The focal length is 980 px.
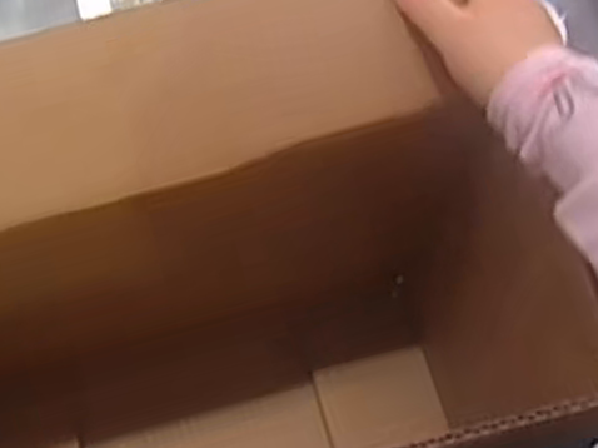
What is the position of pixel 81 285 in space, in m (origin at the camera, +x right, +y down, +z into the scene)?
(-0.186, 0.054, 0.832)

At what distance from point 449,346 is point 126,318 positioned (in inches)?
10.45

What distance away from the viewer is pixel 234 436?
850 mm

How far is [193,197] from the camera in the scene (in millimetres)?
839

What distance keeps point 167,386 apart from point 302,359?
0.387ft

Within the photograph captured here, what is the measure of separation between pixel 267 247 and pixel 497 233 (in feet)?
0.778

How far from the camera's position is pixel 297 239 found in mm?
851

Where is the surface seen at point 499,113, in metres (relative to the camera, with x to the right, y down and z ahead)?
(0.107, -0.061, 0.555)

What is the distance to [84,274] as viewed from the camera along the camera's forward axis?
2.729 feet

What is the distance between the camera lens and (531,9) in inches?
22.94

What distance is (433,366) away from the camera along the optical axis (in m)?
0.875

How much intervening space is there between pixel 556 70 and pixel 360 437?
421 millimetres

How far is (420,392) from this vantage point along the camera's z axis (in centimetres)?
87.3

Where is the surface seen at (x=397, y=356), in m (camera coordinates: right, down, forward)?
(0.081, 0.111, 0.873)

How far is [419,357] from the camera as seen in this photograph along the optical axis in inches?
34.48

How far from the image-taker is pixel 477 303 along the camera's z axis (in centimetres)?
73.7

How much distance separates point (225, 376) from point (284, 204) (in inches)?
6.16

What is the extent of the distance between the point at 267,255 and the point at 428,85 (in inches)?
11.31
